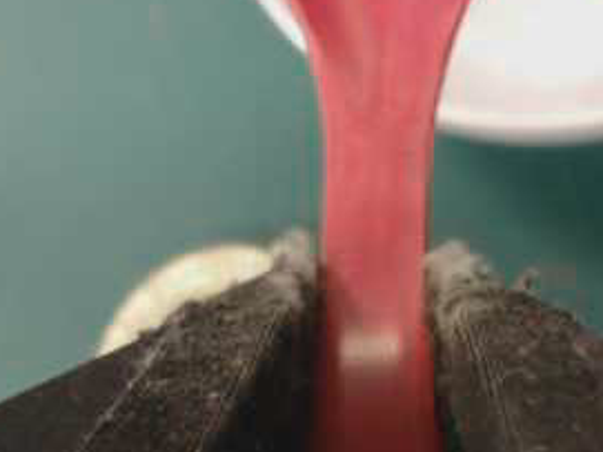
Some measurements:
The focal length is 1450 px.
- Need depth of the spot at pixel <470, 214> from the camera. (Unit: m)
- 0.373 m
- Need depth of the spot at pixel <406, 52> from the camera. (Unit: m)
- 0.167 m
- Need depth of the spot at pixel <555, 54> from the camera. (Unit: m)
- 0.373 m
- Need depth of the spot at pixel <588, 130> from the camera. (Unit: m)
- 0.304 m
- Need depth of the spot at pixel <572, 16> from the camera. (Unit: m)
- 0.376 m
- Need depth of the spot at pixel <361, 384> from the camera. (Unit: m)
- 0.156 m
